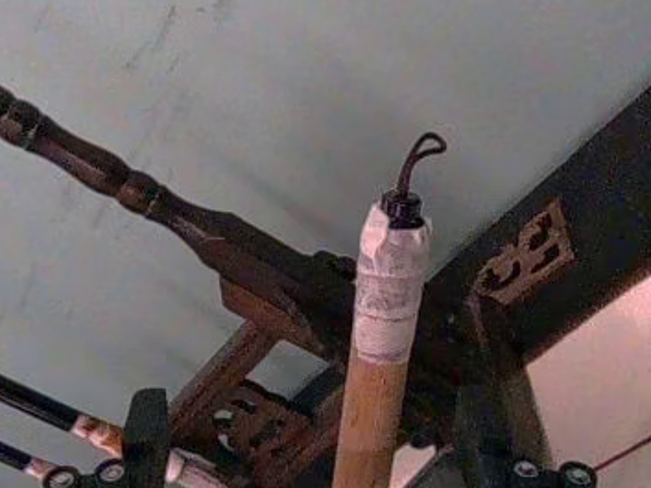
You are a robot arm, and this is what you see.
The surface at (264, 382) appears at a camera distance of 0.449 meters.
The camera is separated from the surface at (338, 142) by 0.340 meters.
From the surface at (111, 396) to the surface at (556, 385) it is 0.312 meters.
The z-distance from the camera to the surface at (111, 396) is 0.481 meters.
